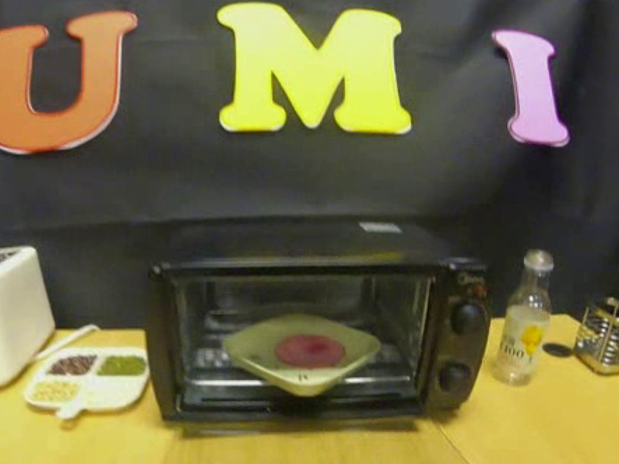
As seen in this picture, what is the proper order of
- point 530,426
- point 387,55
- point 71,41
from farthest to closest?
1. point 387,55
2. point 71,41
3. point 530,426

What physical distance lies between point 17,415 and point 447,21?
99.4 cm

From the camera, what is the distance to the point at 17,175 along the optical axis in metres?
0.621

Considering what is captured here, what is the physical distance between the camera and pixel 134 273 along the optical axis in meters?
0.672

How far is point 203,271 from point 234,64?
484 mm

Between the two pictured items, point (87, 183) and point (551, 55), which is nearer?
point (87, 183)

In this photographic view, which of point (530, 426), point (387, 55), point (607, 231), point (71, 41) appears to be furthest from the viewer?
point (607, 231)

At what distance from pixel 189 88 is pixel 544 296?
617 mm

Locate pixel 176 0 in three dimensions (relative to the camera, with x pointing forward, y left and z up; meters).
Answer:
(0.665, 0.209, 0.476)

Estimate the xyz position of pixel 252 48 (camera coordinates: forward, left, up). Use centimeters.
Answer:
(69.9, 8.5, 35.9)

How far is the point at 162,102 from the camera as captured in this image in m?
0.672

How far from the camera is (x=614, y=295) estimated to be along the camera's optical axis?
2.830 ft

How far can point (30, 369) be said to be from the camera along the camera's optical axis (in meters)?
0.476

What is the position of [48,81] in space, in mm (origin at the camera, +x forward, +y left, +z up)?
(623, 418, 312)

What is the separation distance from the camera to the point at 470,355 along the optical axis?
1.318ft

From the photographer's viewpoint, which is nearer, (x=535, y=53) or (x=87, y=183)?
(x=87, y=183)

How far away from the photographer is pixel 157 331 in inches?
14.63

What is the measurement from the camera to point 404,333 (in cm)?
45.6

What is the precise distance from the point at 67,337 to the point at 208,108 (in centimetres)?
46.2

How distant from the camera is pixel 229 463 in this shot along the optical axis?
0.342 metres

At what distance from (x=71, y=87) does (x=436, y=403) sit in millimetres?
737

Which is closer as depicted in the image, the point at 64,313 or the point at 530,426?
the point at 530,426

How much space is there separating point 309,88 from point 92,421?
0.639 meters
